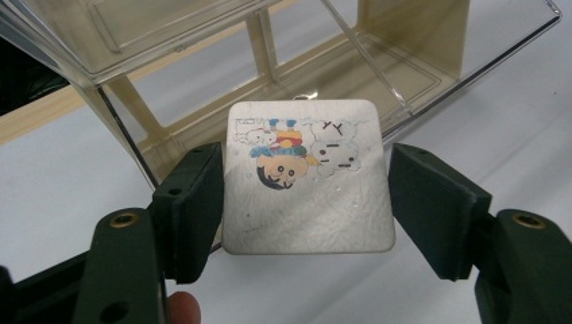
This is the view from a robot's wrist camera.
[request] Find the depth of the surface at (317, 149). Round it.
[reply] approx. 9 cm
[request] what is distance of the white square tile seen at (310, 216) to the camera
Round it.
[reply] approx. 9 cm
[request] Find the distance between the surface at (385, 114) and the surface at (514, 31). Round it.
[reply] approx. 19 cm
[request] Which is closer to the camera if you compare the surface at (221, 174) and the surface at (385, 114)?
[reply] the surface at (221, 174)
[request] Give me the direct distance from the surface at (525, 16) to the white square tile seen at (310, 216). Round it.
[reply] approx. 39 cm
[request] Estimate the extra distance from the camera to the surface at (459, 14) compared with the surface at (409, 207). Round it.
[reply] approx. 15 cm
